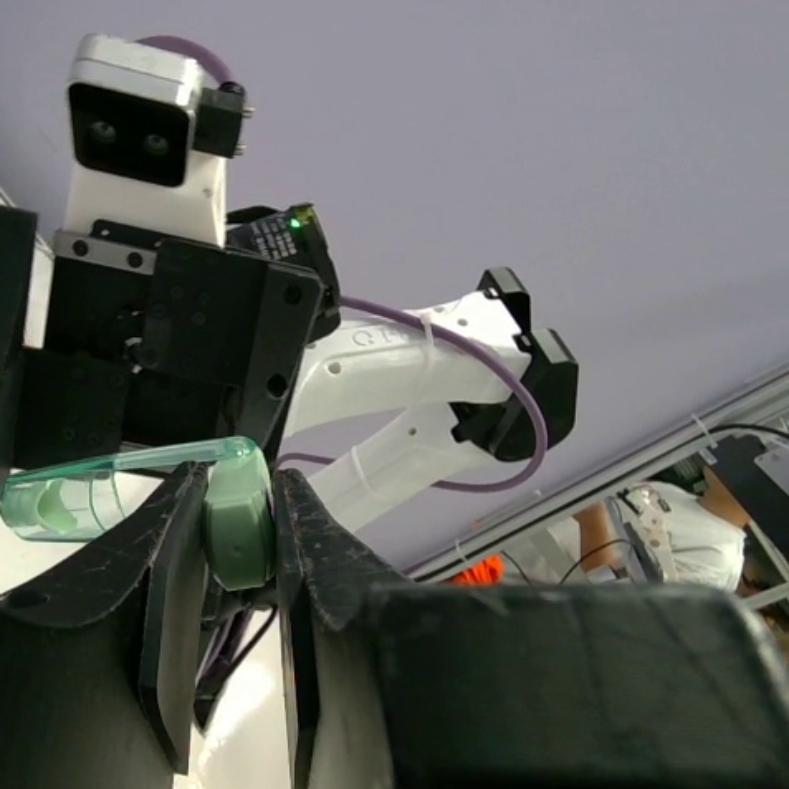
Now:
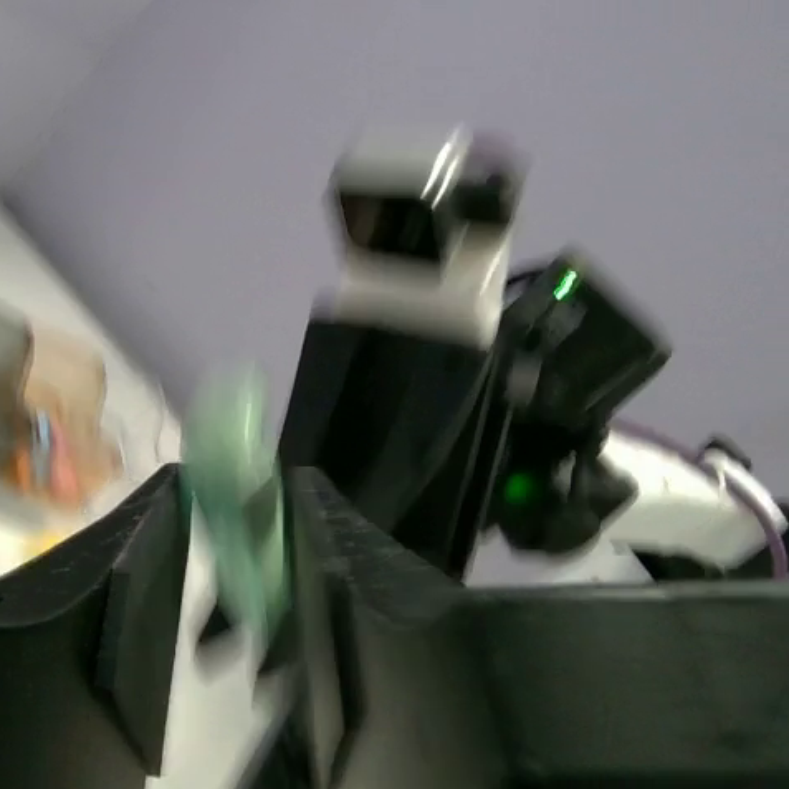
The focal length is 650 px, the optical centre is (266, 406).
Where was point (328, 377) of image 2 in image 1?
moved
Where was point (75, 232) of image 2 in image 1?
out of view
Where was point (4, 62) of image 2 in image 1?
out of view
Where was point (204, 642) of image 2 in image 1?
moved
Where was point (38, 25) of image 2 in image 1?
out of view
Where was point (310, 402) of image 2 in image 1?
moved
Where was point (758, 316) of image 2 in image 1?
[617, 228]
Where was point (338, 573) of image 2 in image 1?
on the gripper
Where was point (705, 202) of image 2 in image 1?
[592, 113]
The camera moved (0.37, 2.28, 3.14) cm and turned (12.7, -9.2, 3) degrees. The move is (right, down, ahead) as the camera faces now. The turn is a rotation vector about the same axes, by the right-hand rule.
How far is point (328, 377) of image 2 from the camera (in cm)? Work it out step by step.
In image 1: it moved, so can't triangulate
Estimated depth ≈ 21.2 cm
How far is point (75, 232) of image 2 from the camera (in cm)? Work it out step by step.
In image 1: out of view, so can't triangulate
Estimated depth ≈ 90.5 cm
